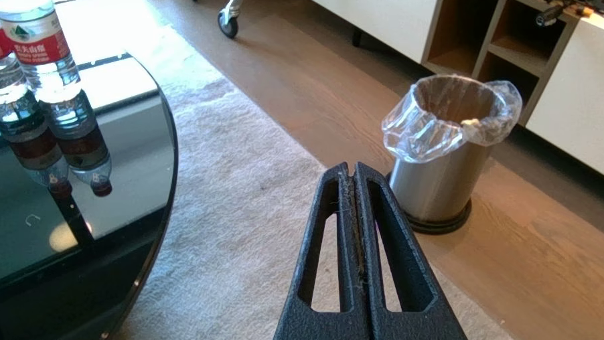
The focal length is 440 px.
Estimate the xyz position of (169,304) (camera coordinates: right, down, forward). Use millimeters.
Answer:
(-269, 275, 882)

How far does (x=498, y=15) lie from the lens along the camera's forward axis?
3.683ft

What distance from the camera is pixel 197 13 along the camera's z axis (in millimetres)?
1856

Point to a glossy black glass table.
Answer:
[106,221]

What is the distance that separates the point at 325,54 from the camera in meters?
1.652

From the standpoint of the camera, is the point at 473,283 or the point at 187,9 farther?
the point at 187,9

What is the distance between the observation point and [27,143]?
0.530m

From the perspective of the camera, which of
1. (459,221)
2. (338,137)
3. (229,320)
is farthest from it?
(338,137)

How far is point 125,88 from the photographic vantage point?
2.041ft

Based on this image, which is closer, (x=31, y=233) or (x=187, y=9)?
(x=31, y=233)

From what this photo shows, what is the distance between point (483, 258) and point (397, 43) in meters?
0.782

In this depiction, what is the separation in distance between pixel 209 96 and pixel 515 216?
3.132 ft

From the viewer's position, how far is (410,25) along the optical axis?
4.547ft

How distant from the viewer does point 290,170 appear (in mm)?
1179

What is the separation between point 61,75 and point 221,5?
146.3cm

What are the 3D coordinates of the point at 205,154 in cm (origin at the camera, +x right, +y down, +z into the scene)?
(-26.3, -3.9, 121.5)

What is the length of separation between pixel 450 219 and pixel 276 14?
121.7cm

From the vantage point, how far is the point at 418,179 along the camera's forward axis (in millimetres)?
970
